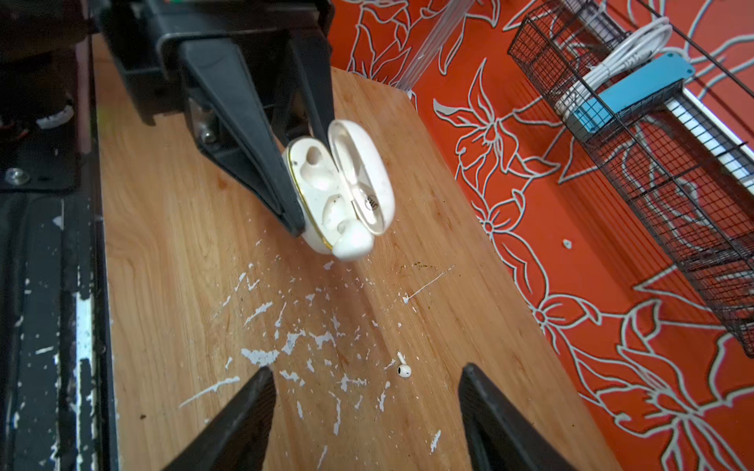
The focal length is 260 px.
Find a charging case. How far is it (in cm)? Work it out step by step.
Position in the image: (346, 200)
Endpoints: (327, 134), (358, 258)
Apparent span = sqrt((358 - 327)^2 + (258 - 134)^2) = 128 px
True span: about 5.8 cm
Distance from the camera = focal length * true span / apparent span = 260 * 5.8 / 128 = 11.8 cm
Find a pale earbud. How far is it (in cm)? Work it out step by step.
Position in the image: (354, 244)
Endpoints: (349, 260), (359, 221)
Apparent span = sqrt((359 - 349)^2 + (260 - 221)^2) = 40 px
True span: about 1.8 cm
Distance from the camera = focal length * true span / apparent span = 260 * 1.8 / 40 = 11.7 cm
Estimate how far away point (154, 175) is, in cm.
31.2
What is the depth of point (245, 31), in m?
0.120
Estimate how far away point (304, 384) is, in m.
0.291
